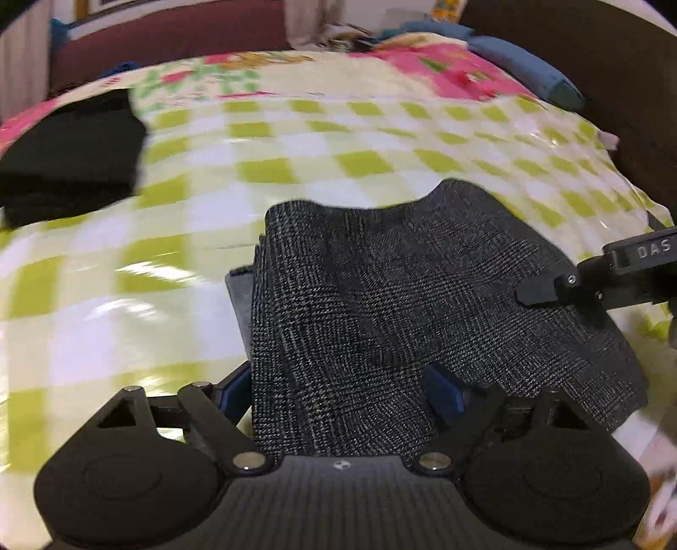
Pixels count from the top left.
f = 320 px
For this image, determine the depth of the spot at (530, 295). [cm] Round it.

Estimated at 18 centimetres.

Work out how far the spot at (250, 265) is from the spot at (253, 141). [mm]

Just about 221 millimetres.

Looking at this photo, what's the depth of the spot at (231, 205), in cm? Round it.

Depth: 26 centimetres.

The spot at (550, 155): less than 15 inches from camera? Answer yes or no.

No

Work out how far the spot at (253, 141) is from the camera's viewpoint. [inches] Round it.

It's roughly 14 inches from the lens.

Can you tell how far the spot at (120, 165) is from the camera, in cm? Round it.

It's 26 centimetres away.

